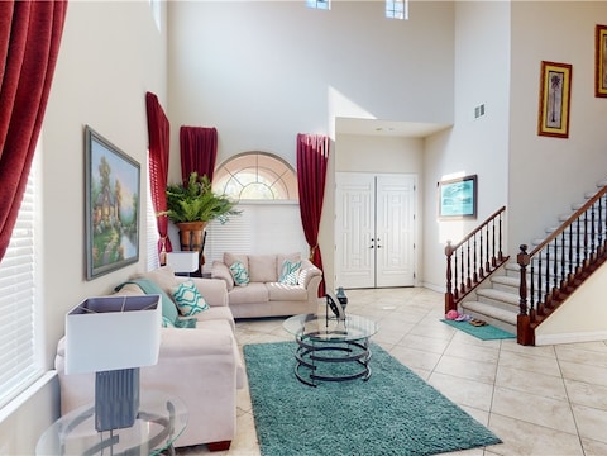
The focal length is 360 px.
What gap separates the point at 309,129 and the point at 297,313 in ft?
9.27

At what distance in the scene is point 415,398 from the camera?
102 inches

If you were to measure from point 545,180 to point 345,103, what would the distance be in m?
3.05

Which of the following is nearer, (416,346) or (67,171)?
(67,171)

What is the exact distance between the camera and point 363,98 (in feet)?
19.1

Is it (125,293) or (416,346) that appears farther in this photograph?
(416,346)

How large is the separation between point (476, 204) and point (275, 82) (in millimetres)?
3595

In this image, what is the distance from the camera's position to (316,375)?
289 cm

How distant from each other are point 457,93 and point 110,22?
5.27 meters

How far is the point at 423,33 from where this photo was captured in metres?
6.02

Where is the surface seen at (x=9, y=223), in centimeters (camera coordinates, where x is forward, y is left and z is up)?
(113, 95, 1)

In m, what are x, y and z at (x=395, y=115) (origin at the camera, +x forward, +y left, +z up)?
(5.92, -1.48, 1.82)

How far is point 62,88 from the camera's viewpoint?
188 centimetres

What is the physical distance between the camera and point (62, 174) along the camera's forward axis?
1.91 m

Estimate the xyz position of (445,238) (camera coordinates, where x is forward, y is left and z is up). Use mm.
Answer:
(6408, -2479, -187)

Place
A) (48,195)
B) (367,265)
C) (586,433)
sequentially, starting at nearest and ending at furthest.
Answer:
(48,195) → (586,433) → (367,265)

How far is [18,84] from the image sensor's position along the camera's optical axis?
115cm

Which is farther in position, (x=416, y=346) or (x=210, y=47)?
(x=210, y=47)

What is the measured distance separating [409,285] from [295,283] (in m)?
3.16

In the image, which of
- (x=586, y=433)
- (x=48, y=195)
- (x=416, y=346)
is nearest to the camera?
(x=48, y=195)

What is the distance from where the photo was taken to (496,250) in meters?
5.22

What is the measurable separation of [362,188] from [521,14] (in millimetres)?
3384

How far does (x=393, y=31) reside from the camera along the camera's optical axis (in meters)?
5.94
